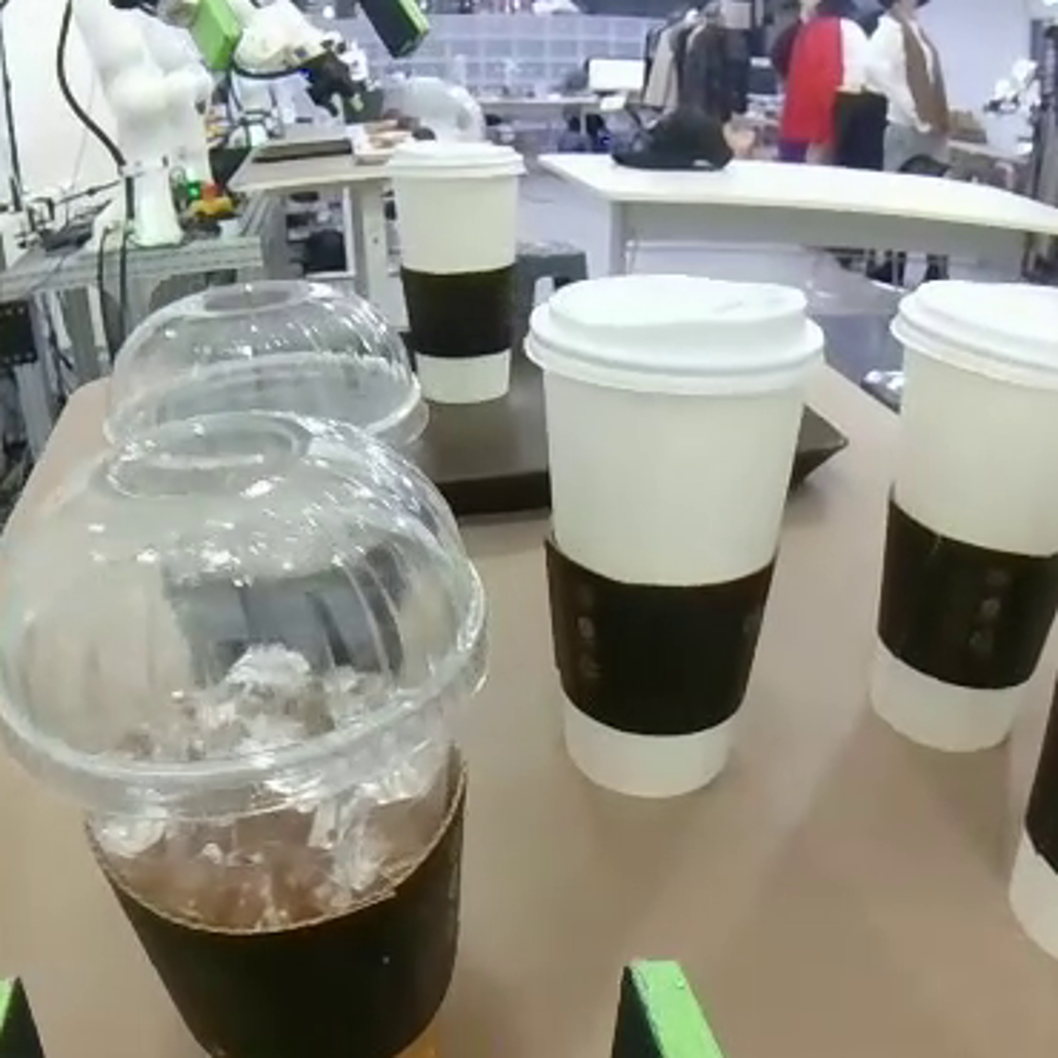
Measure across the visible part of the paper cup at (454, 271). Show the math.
Actual size ≈ 7.1 cm
Opposite edges: (401, 271), (513, 271)
Apparent size = 513 − 401 = 112 px
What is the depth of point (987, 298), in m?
0.30
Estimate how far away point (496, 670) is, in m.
0.43
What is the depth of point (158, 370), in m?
0.25
